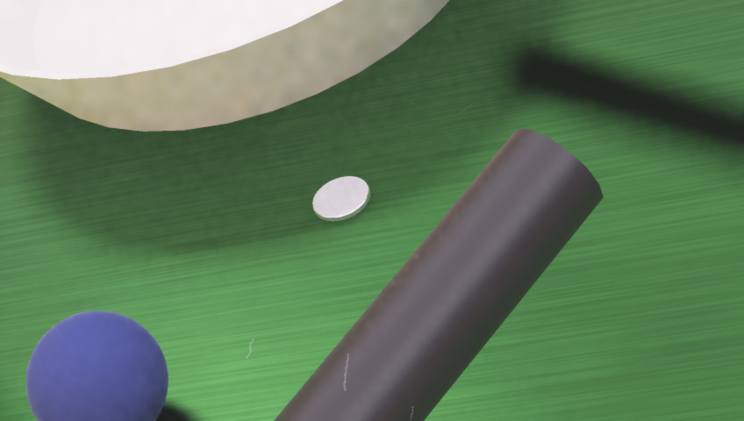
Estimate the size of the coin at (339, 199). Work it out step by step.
Physical span ~ 1.8 cm
Edges: (315, 211), (366, 186)
Apparent span = sqrt((366 - 315)**2 + (211 - 186)**2) = 57 px
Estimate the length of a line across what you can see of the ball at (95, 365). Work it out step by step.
Physical span ~ 3.8 cm
Edges: (28, 365), (166, 365)
Apparent span = 166 - 28 = 138 px
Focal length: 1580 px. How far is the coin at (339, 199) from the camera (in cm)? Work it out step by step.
Distance = focal length * physical span / apparent span = 1580 * 1.8 / 57 = 49.9 cm
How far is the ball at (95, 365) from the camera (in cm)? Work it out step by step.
Distance = focal length * physical span / apparent span = 1580 * 3.8 / 138 = 43.5 cm
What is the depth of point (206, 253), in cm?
50.6
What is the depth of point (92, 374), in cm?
42.8
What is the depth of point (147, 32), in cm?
60.6
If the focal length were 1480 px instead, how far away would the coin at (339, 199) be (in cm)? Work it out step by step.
Distance = focal length * physical span / apparent span = 1480 * 1.8 / 57 = 46.7 cm
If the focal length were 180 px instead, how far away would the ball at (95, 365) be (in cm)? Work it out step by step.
Distance = focal length * physical span / apparent span = 180 * 3.8 / 138 = 5.0 cm
